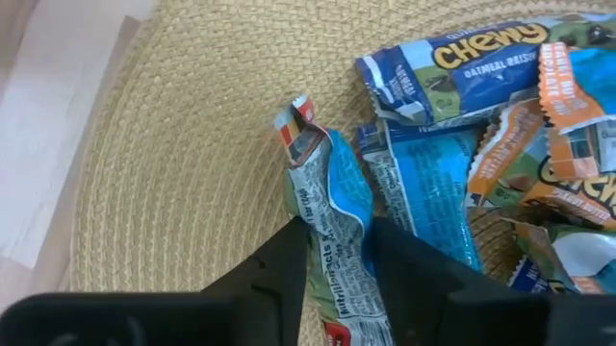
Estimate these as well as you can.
Compared with the surface at (276, 259), the surface at (121, 73) is farther from the lens by 4.5 centimetres.
Compared with the surface at (579, 38), the surface at (89, 214) is farther from the lens by 2.8 centimetres.
The distance from the camera to the surface at (336, 56) is 11.8 centimetres.
